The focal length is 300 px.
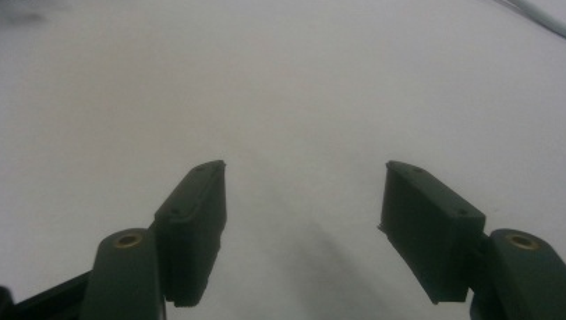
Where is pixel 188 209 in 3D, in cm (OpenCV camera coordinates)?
(-2.2, 1.1, 6.9)

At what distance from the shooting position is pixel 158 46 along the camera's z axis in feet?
0.744

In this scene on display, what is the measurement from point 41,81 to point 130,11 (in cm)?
9.5

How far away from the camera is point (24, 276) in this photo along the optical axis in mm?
132

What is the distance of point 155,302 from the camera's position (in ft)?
0.161

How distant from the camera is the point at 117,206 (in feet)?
0.496

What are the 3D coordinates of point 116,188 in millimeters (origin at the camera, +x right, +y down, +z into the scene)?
(-88, 15, 157)

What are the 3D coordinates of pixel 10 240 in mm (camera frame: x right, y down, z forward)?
(-130, 38, 141)

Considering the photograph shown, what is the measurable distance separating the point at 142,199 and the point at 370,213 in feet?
0.376

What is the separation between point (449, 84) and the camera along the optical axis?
0.661ft

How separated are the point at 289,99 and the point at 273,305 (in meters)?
0.121

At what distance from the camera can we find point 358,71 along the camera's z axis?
209 mm

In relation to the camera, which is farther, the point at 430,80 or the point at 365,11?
the point at 365,11

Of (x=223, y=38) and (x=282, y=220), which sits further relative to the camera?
(x=223, y=38)

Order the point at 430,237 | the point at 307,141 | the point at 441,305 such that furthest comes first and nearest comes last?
the point at 307,141
the point at 441,305
the point at 430,237

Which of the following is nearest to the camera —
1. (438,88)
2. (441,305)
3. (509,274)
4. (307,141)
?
(509,274)

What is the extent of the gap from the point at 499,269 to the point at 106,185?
0.168 meters

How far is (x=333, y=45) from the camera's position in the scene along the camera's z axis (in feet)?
0.741

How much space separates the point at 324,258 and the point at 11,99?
223 millimetres

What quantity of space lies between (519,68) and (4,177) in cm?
32.5

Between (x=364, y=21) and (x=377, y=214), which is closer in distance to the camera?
(x=377, y=214)

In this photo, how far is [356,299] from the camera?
12.6 centimetres

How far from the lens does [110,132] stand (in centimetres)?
17.9
